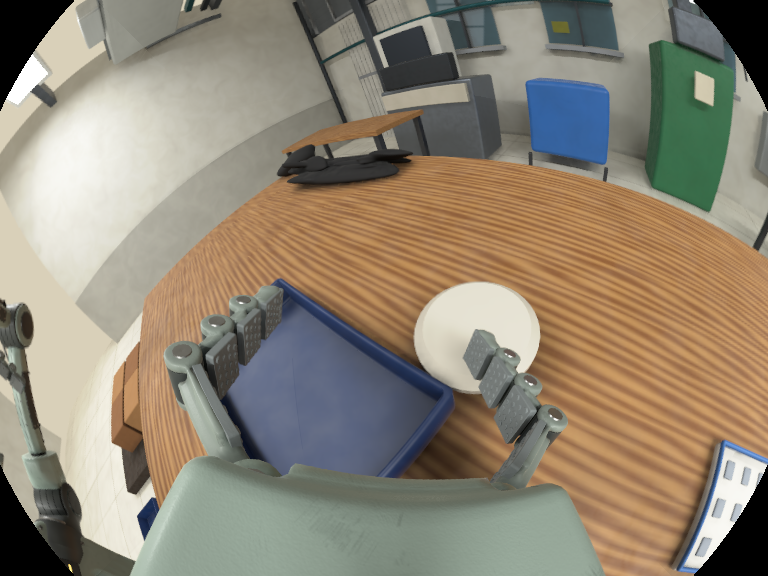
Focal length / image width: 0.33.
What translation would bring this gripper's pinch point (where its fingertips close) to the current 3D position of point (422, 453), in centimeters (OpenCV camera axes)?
(4.1, 14.2, 6.7)

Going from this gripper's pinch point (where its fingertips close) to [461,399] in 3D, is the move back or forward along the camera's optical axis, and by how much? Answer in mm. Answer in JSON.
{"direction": "forward", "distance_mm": 94}

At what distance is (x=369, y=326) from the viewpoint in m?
0.347

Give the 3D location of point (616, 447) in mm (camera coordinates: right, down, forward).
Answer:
(229, 157, 139)

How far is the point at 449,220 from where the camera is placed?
45.8 centimetres

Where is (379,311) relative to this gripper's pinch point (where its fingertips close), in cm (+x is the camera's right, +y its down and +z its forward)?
(-0.3, 1.1, 21.2)

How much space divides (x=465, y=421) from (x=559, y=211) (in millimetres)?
406

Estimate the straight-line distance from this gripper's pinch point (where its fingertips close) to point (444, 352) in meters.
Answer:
0.106

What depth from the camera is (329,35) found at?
3054 millimetres

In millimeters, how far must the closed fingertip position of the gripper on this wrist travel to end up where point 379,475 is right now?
133

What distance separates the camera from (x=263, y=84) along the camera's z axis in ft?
10.394

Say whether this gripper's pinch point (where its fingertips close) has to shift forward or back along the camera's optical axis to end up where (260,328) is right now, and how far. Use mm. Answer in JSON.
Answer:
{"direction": "back", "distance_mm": 36}

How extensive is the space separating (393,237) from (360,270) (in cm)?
9.5

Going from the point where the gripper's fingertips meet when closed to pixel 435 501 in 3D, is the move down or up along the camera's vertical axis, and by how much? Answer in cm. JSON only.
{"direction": "down", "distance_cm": 1.6}

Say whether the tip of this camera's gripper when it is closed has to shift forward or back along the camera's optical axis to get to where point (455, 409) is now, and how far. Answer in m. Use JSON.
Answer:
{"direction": "forward", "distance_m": 0.088}

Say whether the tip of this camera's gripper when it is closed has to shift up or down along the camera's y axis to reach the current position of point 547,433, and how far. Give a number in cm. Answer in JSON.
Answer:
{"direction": "down", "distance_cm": 3.5}

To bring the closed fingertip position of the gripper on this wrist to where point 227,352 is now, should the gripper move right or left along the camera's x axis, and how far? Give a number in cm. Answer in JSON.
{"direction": "left", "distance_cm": 5.6}

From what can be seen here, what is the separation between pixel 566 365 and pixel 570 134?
250.3 cm

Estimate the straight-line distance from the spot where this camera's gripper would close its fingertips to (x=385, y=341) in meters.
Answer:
0.180

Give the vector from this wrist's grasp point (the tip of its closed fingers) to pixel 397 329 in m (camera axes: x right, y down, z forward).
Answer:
(0.021, 0.031, 0.181)
